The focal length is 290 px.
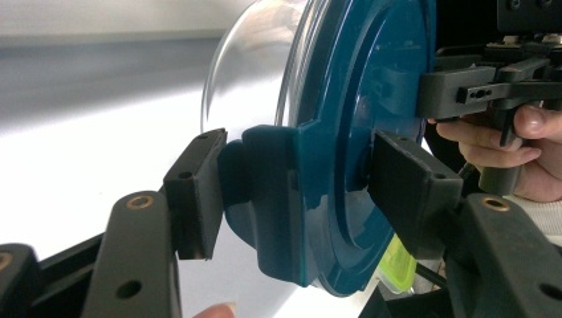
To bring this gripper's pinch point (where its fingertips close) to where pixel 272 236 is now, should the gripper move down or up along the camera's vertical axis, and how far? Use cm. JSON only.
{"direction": "down", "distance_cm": 3.0}

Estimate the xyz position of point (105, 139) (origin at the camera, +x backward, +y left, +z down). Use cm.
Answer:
(-18.3, 11.2, -1.2)

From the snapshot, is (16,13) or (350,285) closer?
(350,285)

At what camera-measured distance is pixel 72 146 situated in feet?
0.556

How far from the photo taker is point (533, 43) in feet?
0.611

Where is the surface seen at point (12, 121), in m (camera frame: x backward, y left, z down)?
(-0.155, 0.146, -0.021)

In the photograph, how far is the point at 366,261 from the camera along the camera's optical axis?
14.8cm

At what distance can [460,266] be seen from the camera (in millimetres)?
70

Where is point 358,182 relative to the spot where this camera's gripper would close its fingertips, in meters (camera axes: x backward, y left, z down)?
(0.000, -0.024, 0.013)

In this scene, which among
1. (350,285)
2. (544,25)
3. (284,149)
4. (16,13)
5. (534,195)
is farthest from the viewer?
(534,195)

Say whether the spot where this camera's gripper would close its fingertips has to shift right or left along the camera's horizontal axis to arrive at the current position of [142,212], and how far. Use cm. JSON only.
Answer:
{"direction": "left", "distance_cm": 3.8}

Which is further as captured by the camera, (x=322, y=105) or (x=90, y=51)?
(x=90, y=51)

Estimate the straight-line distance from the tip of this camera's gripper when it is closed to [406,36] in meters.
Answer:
0.076

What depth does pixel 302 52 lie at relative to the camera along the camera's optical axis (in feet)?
0.289

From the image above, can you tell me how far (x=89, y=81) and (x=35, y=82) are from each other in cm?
2.8

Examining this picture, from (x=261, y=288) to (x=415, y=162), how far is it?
17.9 centimetres

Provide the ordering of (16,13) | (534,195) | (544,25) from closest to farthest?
1. (16,13)
2. (544,25)
3. (534,195)

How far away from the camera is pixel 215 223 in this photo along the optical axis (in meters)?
0.089

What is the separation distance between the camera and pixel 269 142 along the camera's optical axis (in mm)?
84

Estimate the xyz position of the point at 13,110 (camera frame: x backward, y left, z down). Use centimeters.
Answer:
(-15.7, 14.7, -2.7)

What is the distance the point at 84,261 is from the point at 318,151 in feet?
0.221

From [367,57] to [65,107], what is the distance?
0.178 m

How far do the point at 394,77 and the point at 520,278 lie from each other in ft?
0.318

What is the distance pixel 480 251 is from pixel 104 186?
0.617 ft

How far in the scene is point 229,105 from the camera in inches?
5.88

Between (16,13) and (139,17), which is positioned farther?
(139,17)

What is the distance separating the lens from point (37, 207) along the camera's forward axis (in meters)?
0.151
